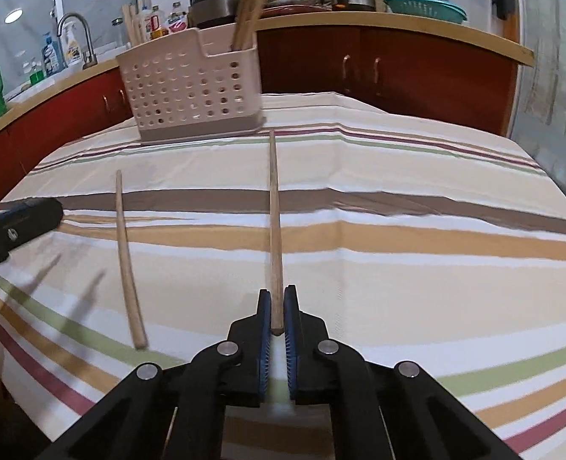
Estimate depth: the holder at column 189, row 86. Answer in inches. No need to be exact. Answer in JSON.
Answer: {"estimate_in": 10}
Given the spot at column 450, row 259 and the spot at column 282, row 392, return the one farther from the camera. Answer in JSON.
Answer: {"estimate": "spot at column 450, row 259"}
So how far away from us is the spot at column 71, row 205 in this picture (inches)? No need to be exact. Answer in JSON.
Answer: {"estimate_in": 9}
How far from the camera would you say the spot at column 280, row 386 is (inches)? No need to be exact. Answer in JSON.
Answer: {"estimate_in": 4}
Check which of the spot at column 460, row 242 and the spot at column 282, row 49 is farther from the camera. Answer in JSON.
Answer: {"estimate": "spot at column 282, row 49"}
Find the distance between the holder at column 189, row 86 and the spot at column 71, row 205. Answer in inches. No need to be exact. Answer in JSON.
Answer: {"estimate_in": 8}
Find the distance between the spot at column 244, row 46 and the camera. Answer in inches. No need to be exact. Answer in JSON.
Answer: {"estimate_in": 9}
